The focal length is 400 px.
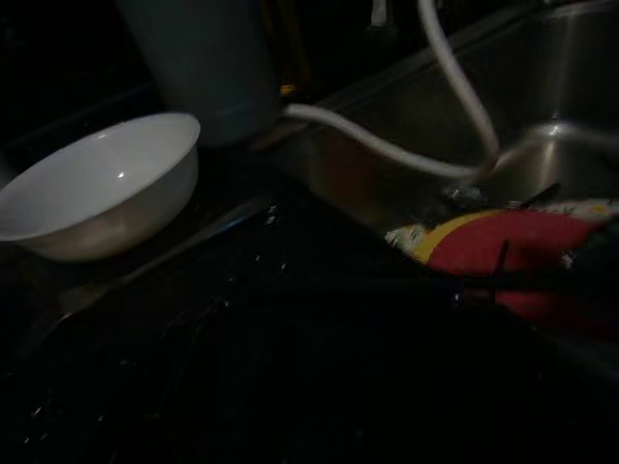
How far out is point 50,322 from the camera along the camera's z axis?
0.752 ft

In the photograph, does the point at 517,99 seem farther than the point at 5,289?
Yes

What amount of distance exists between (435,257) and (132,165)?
331 millimetres

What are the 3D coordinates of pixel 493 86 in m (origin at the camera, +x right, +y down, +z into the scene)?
(0.244, -0.198, 0.521)

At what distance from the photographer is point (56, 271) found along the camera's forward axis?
26.8cm

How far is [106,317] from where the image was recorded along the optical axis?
0.733 ft

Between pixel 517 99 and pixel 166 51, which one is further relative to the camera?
pixel 517 99

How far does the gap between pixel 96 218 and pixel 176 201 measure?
0.06 m

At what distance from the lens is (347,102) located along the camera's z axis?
1.453 ft

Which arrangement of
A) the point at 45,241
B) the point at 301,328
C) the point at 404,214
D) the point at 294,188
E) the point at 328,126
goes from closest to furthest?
the point at 301,328 → the point at 45,241 → the point at 294,188 → the point at 328,126 → the point at 404,214

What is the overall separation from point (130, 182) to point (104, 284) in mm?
117

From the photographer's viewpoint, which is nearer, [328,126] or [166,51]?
[166,51]

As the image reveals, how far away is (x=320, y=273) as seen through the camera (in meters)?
0.21

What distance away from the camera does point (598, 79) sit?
1.697 feet

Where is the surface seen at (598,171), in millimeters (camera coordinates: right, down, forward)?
(395, -86, 535)

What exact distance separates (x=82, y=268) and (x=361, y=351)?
0.749 feet

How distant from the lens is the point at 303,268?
22.0 centimetres

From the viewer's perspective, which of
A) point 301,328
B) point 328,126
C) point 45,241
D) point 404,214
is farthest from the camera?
point 404,214

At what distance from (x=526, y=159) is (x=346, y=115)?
29.9 cm

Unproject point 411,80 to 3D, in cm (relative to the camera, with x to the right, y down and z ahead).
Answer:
(11.9, -18.5, 46.7)

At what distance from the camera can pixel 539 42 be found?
51.5 cm

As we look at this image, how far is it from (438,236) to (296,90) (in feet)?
0.79

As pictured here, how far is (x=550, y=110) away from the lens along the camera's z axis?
559 millimetres
